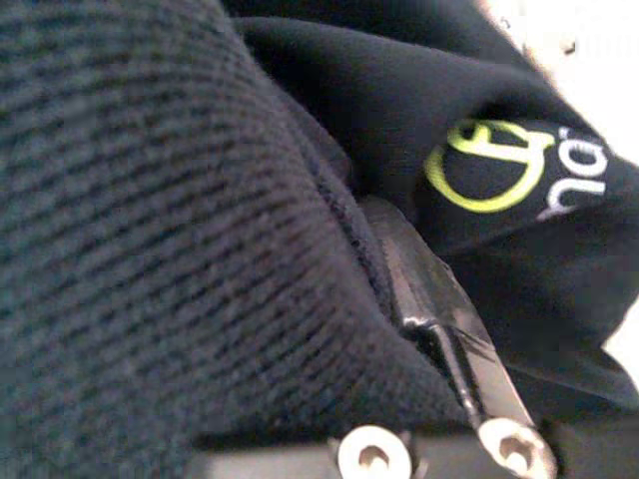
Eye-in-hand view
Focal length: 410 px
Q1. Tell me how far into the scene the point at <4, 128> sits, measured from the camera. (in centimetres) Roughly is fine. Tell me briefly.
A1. The point at <4, 128> sits 6 centimetres from the camera.

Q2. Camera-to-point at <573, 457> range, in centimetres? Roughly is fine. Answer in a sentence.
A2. In this image, the depth of the point at <573, 457> is roughly 6 centimetres.

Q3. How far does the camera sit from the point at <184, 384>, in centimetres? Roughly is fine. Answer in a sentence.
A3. The point at <184, 384> has a depth from the camera of 7 centimetres.

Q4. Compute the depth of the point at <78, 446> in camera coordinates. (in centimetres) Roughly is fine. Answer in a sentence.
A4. Measured from the camera, the point at <78, 446> is 7 centimetres away.

